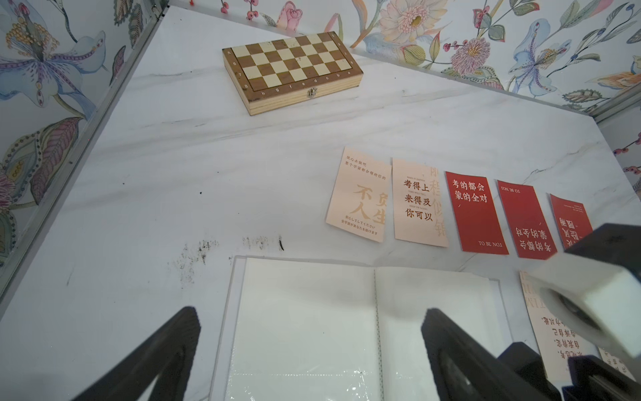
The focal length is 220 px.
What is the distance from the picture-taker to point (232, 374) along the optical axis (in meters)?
0.246

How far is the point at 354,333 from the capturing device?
0.285m

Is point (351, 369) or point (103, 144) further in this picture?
point (103, 144)

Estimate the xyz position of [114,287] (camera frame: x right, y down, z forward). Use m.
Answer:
(-0.232, 0.098, 0.256)

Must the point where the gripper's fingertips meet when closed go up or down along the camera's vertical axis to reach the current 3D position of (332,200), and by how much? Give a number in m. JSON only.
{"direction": "up", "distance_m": 0.043}

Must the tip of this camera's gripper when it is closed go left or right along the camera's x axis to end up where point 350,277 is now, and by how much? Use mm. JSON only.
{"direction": "right", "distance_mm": 45}

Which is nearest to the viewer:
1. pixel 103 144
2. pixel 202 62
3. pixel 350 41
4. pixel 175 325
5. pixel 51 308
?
pixel 175 325

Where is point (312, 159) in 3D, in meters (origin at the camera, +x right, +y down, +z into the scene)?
(-0.008, -0.057, 0.378)

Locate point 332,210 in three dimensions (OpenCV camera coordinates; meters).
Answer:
(0.023, 0.022, 0.348)

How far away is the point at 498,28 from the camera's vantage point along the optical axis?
0.507 m

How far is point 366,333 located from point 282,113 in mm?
347

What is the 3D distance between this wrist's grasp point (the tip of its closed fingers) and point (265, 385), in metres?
0.218

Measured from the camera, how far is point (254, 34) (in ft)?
1.531

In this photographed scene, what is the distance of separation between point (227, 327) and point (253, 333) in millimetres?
31

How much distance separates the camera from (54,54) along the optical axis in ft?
1.033

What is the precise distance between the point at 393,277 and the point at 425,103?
373mm

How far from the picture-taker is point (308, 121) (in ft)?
1.335

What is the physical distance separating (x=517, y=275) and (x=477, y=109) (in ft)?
1.161

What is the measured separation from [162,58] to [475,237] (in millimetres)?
617

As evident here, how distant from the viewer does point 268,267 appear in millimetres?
295

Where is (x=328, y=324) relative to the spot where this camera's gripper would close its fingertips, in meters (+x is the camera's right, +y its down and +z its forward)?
(0.014, 0.101, 0.187)

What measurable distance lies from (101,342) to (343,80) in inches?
19.17

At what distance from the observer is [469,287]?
34.3cm

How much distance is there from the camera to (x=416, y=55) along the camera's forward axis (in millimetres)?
560

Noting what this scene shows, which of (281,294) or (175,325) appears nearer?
(175,325)

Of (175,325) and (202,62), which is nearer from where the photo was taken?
(175,325)

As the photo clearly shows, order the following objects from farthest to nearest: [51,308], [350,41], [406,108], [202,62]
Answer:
[350,41]
[406,108]
[202,62]
[51,308]
